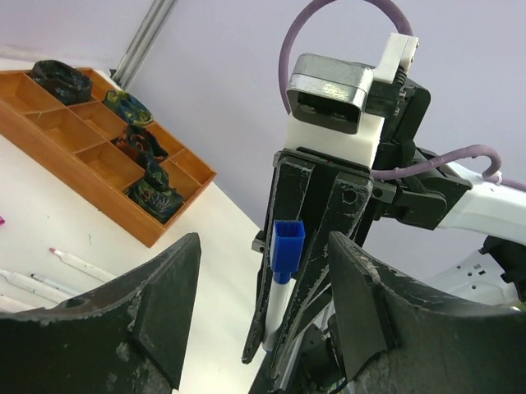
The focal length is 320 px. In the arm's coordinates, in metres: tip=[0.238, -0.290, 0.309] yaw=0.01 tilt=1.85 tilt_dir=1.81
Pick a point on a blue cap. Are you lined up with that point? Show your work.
Blue cap: at (289, 231)
Going straight down, the gripper lands at: (262, 237)
Gap right in the picture ≈ 0.007 m
Gap up in the picture ≈ 0.000 m
Picture right, in the arm's axes = (cos(yaw), sin(yaw)) = (cos(0.01), sin(0.01)) = (1.000, 0.010)
Picture up, in the arm's axes = (-sin(yaw), cos(yaw)) = (-0.010, 1.000)
Move = gap right · picture right + gap up · picture up = 0.007 · (1.000, 0.010) + 0.000 · (-0.010, 1.000) = (0.007, 0.000) m
New position = tip + move = (0.238, -0.290) + (0.007, 0.000) = (0.245, -0.290) m
Length of the move = √(0.007² + 0.000²) = 0.007 m
Lined up (within 0.02 m)? 0.007 < 0.02, so yes
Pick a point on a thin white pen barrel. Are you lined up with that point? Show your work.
Thin white pen barrel: at (278, 295)
Going straight down, the gripper lands at: (262, 237)
Gap right in the picture ≈ 0.028 m
Gap up in the picture ≈ 0.000 m
Picture right, in the arm's axes = (cos(yaw), sin(yaw)) = (cos(0.01), sin(0.01)) = (1.000, 0.010)
Picture up, in the arm's axes = (-sin(yaw), cos(yaw)) = (-0.010, 1.000)
Move = gap right · picture right + gap up · picture up = 0.028 · (1.000, 0.010) + 0.000 · (-0.010, 1.000) = (0.028, 0.000) m
New position = tip + move = (0.238, -0.290) + (0.028, 0.000) = (0.266, -0.290) m
Length of the move = √(0.028² + 0.000²) = 0.028 m
Lined up (within 0.02 m)? 0.028 ≥ 0.02, so no
